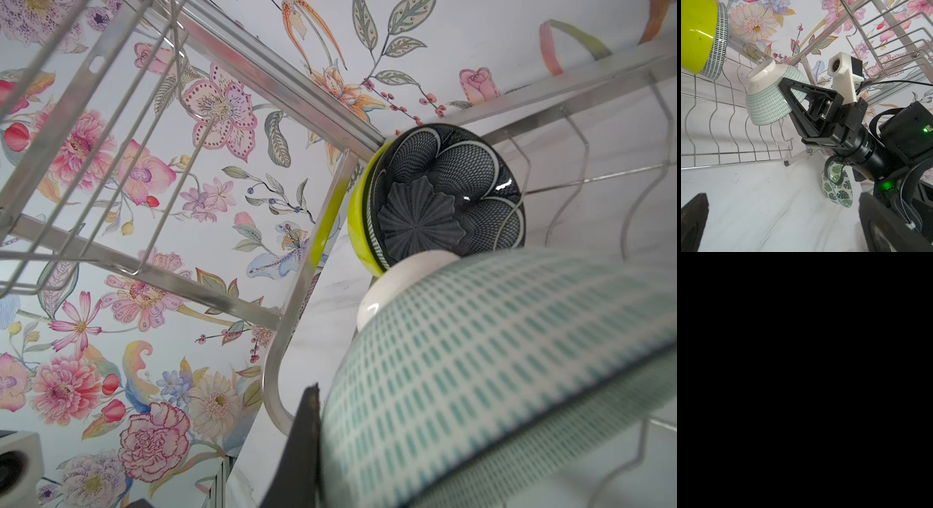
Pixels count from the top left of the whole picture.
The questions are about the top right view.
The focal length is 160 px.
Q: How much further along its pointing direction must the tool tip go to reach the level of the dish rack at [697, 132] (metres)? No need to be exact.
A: 0.18 m from the fingertips.
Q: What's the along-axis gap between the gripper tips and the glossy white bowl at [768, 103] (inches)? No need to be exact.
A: About 5 in, forward only.
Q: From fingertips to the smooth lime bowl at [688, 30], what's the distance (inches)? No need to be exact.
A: 8 in in a straight line.
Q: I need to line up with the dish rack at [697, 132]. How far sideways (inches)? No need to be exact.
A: That's 6 in to the left.
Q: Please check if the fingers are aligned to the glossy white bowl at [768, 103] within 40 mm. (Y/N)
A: Y
